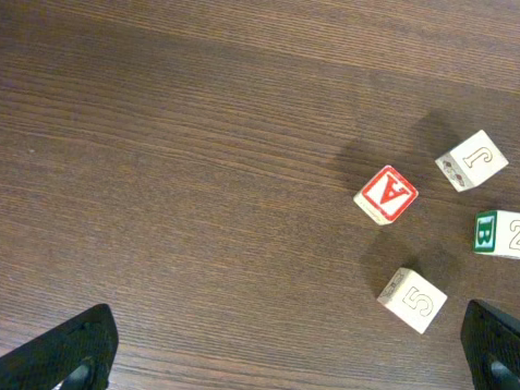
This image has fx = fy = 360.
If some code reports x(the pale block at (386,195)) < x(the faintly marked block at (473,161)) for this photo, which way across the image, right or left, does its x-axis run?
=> right
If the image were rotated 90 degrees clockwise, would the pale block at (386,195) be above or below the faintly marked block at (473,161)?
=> above
